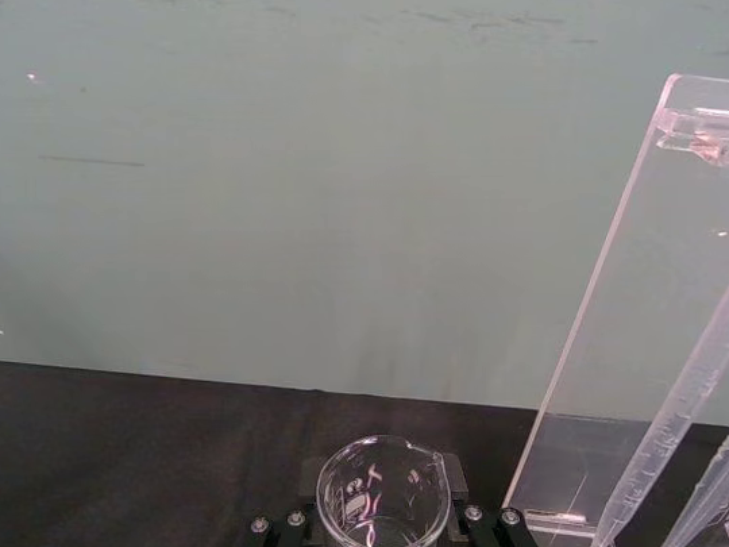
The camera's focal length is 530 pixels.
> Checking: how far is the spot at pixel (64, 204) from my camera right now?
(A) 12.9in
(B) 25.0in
(B)
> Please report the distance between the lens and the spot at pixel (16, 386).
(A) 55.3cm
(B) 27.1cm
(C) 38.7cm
(B)
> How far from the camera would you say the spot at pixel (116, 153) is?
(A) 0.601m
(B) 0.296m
(A)
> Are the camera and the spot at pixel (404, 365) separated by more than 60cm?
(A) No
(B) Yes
(B)
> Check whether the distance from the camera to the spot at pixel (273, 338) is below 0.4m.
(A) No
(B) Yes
(A)
